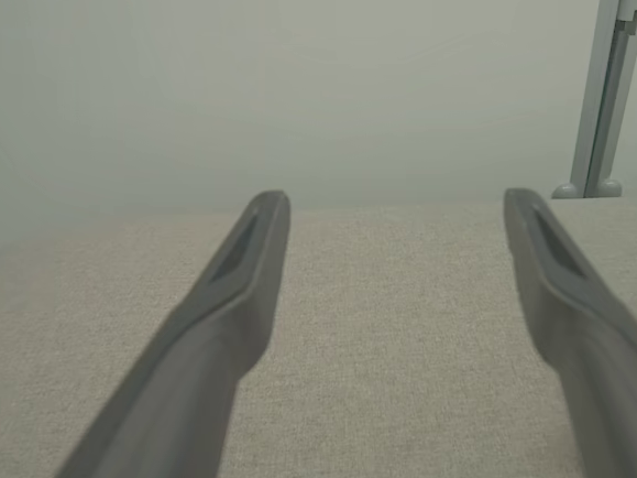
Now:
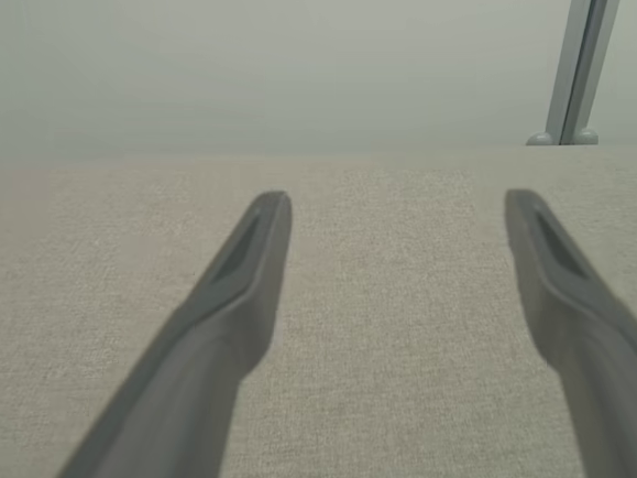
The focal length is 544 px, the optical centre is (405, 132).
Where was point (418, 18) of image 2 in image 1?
[447, 79]
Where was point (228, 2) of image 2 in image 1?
[272, 70]
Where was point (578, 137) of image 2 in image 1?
[602, 187]
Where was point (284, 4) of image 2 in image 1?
[323, 71]
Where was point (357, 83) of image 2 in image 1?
[390, 140]
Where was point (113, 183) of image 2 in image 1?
[183, 242]
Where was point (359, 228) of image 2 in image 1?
[409, 281]
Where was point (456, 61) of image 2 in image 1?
[483, 118]
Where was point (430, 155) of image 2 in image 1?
[468, 212]
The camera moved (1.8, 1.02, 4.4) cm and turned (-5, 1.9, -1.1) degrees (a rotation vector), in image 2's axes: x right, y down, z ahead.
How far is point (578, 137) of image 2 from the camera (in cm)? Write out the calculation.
Same point in image 1: (602, 187)
Lens distortion: small
With the camera's turn undone = (602, 187) rotated by (5, -1.9, 1.1) degrees = (580, 143)
Disparity in y = 143 − 137 = 6 px, too small to triangulate
Estimated depth ≈ 82.9 cm
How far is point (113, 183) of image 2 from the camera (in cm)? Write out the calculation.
Same point in image 1: (183, 242)
Lens distortion: small
With the camera's turn undone = (183, 242) rotated by (5, -1.9, 1.1) degrees = (163, 190)
Disparity in x = 163 − 113 = 50 px
Pixels from centre = 163 − 405 = -242 px
Depth = (focal length × move right − pixels from centre × move ahead) / disparity = (544 × 1.8 − (-242) × 4.4) / 50 = (979.2 − (-1064.8)) / 50 = 2044 / 50 = 40.9 cm
